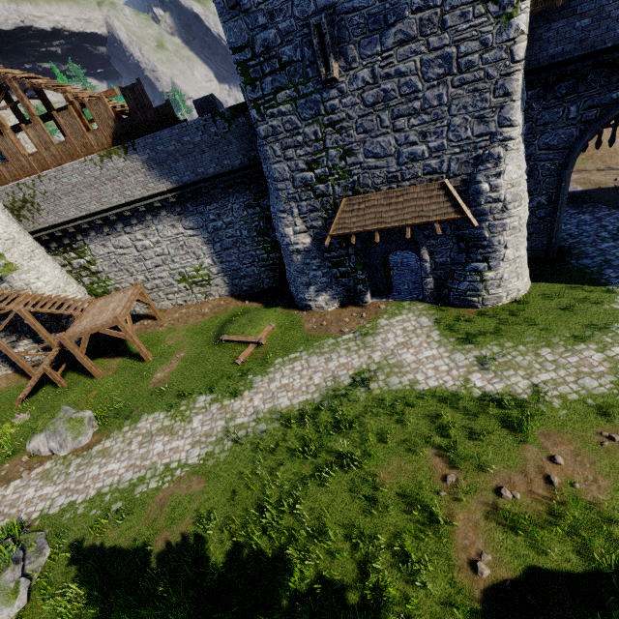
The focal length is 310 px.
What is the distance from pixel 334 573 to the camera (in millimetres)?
7773

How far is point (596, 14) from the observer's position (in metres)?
10.4

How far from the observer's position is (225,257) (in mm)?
19578

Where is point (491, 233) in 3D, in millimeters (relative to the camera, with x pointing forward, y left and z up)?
(12602, -7423, 3091)

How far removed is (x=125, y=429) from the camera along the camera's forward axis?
1412cm

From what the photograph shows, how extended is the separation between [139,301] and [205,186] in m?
8.72

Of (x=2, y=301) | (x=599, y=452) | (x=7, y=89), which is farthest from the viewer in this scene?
(x=2, y=301)

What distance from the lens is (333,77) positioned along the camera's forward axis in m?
11.3

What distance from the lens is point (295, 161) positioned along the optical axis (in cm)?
1364

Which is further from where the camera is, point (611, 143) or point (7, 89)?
point (7, 89)

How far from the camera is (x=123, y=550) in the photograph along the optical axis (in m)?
9.82

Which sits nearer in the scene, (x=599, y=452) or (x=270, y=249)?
(x=599, y=452)

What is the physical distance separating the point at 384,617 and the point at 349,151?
14.6 m

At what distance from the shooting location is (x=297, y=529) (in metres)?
8.97

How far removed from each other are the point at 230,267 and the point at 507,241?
15066 mm

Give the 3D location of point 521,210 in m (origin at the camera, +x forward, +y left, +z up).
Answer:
(12.13, -8.32, 3.89)

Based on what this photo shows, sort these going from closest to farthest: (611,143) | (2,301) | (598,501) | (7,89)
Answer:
(598,501) < (611,143) < (7,89) < (2,301)

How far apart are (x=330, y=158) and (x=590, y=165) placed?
24.2 metres

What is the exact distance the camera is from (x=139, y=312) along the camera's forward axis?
22.5 metres

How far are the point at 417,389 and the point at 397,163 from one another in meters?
8.93

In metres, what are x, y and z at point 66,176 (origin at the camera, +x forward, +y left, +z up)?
(16.72, 13.14, 7.18)

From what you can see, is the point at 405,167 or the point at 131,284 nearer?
the point at 405,167

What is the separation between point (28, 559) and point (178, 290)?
47.9ft
